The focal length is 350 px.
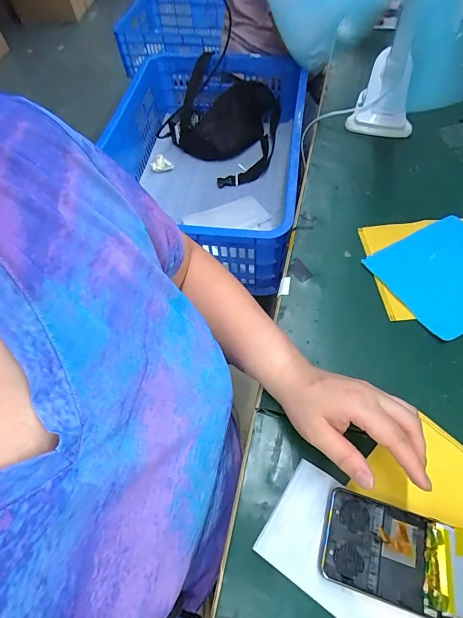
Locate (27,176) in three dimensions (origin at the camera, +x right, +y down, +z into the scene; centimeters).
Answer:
(-11.6, -7.5, 19.9)

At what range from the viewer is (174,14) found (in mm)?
1624

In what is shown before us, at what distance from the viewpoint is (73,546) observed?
190 mm

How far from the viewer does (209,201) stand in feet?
2.76

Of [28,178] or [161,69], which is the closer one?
[28,178]

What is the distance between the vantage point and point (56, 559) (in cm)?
18.1

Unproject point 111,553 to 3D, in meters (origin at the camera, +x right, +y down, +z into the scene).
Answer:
(-0.071, 0.145, 0.208)

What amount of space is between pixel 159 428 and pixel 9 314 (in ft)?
0.39

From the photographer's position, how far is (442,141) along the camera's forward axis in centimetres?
59.3

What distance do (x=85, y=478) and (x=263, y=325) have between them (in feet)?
0.76

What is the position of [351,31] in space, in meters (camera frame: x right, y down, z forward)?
(0.284, -0.657, 0.832)

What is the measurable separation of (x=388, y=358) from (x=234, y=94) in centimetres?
86.8

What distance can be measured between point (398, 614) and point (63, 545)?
27.3 centimetres

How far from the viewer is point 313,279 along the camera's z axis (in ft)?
1.53

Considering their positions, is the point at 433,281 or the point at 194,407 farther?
the point at 433,281

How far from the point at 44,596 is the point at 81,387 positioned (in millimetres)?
100

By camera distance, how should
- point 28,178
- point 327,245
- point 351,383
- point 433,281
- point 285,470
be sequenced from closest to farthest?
point 28,178 < point 351,383 < point 285,470 < point 433,281 < point 327,245

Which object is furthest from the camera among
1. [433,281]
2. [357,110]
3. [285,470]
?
[357,110]

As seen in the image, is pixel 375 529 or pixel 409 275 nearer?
pixel 375 529

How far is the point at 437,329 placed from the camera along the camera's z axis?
0.42 m

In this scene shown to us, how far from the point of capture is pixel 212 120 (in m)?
0.88

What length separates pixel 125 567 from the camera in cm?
21.2

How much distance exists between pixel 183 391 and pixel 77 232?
0.423ft
